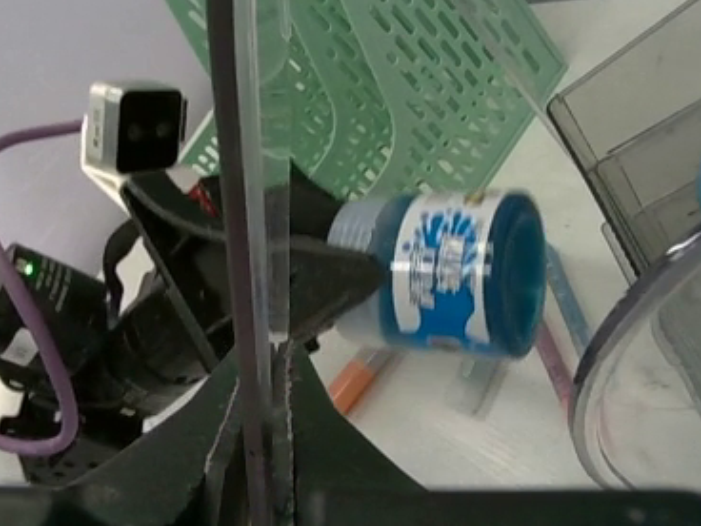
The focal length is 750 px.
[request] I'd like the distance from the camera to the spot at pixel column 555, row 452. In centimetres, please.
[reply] It's about 43.8 centimetres away.
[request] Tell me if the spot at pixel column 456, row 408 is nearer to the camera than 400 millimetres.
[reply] No.
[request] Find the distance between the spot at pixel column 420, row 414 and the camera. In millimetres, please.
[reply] Depth: 519 millimetres.
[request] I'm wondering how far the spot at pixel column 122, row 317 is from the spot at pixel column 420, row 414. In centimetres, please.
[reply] I'd say 24.3 centimetres.
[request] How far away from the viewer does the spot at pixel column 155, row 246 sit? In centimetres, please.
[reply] Maybe 29.6 centimetres.
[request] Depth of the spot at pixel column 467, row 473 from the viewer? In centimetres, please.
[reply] Somewhere near 46.9 centimetres.
